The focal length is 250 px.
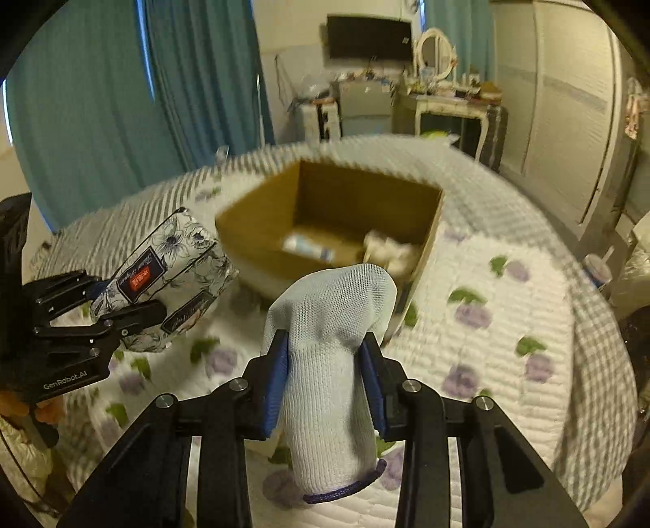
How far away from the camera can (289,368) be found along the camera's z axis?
0.336ft

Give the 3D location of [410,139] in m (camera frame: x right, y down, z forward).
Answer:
(0.259, -0.399, 0.643)

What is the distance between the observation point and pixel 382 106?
1.547 meters

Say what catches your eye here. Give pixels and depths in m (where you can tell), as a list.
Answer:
- open cardboard box (260, 227): 0.328 m
- pale sock (329, 358): 0.103 m
- small tube (308, 247)

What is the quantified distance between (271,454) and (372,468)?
151 mm

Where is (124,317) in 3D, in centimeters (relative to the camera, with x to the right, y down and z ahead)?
(-13.2, 2.9, 12.5)

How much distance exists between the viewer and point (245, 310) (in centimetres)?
30.0

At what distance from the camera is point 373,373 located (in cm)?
8.4

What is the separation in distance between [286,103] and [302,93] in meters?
0.251

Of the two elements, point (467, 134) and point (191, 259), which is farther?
point (467, 134)

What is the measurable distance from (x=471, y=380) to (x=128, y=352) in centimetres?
44.1

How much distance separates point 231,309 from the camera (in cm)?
30.3

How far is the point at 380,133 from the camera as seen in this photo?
1702mm

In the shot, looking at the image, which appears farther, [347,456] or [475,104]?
[475,104]

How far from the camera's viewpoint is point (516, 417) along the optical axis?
17.0 cm

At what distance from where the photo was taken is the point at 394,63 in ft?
5.033

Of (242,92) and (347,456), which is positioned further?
(242,92)

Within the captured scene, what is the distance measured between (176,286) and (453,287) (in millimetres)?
304
